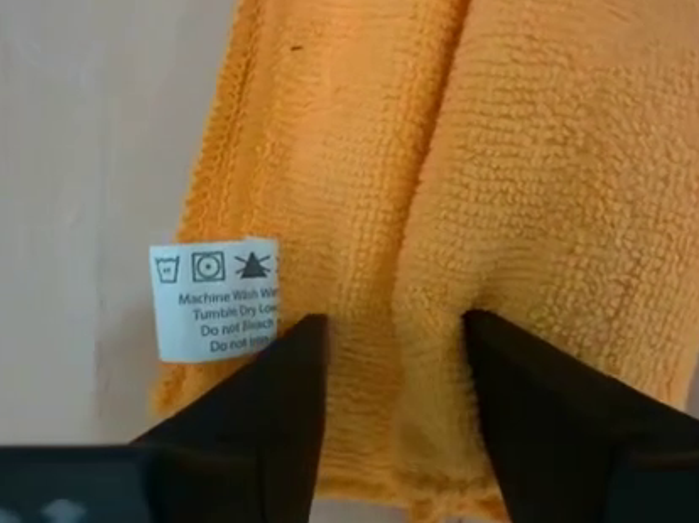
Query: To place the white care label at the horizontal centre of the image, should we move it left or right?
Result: right
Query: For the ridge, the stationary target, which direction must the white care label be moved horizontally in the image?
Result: right
